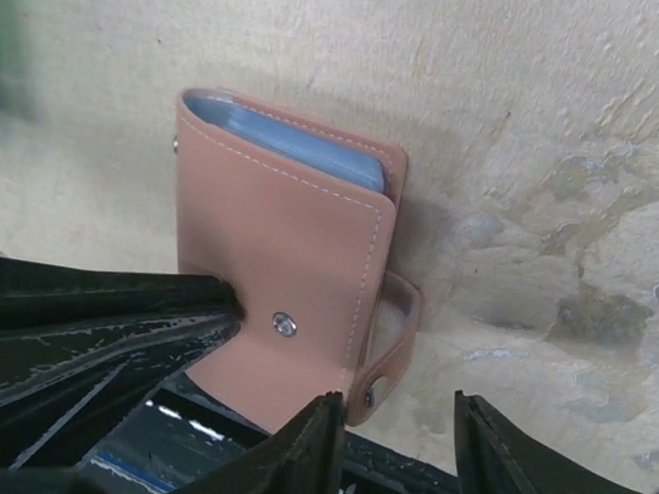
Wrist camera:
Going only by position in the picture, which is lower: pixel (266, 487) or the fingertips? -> In the picture, pixel (266, 487) appears lower than the fingertips.
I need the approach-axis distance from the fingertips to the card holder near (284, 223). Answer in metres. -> Looks like 0.032m.
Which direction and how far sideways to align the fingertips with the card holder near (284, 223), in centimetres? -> 3.1cm left or so.
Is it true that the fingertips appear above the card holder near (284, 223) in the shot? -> No.
